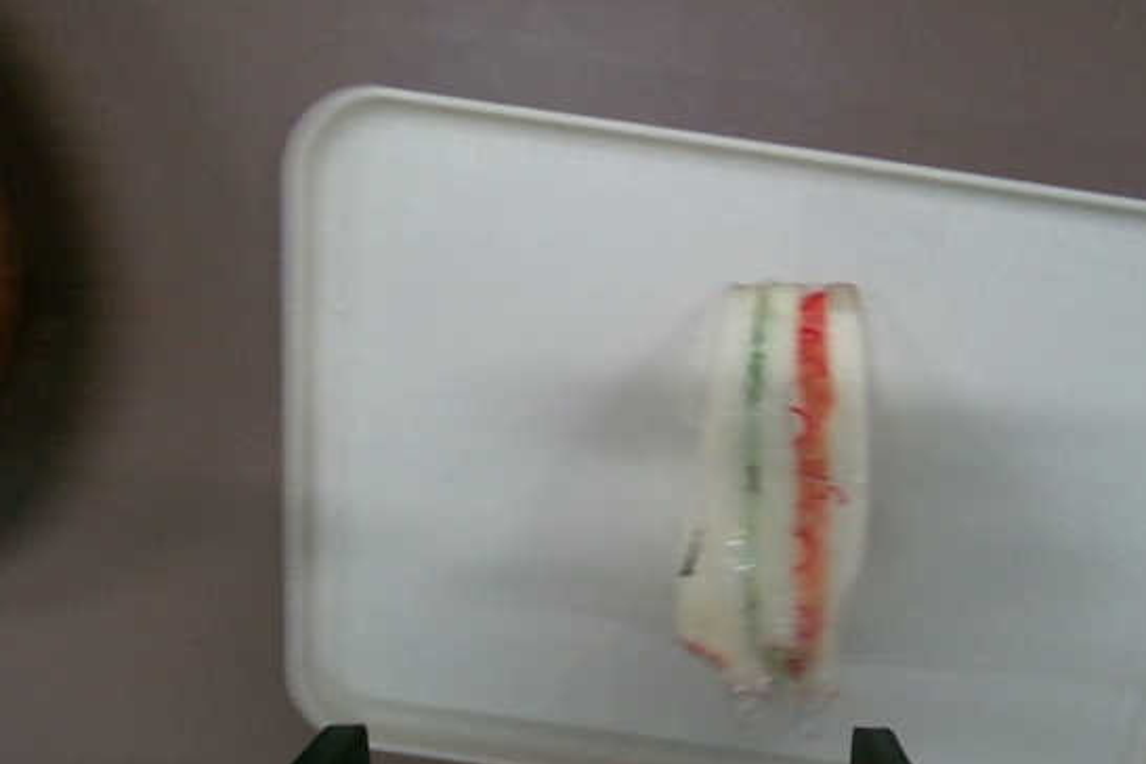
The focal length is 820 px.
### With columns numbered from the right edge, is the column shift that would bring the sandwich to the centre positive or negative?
Positive

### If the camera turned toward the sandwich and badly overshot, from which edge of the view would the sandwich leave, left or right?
Left

